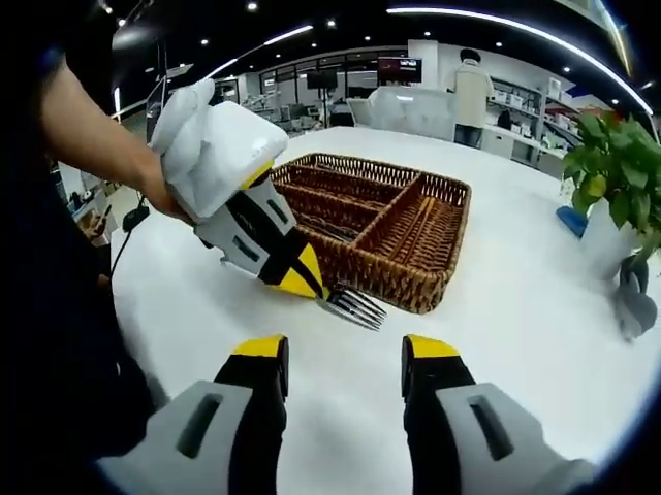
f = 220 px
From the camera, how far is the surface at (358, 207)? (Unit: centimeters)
Around 27.6 centimeters
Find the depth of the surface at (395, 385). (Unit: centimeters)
Around 14.3 centimeters
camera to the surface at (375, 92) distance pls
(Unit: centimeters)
Around 98.1 centimeters
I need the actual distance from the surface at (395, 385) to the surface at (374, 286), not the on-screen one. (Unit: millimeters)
Around 98 millimeters
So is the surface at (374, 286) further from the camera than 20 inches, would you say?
No
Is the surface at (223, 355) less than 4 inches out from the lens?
No
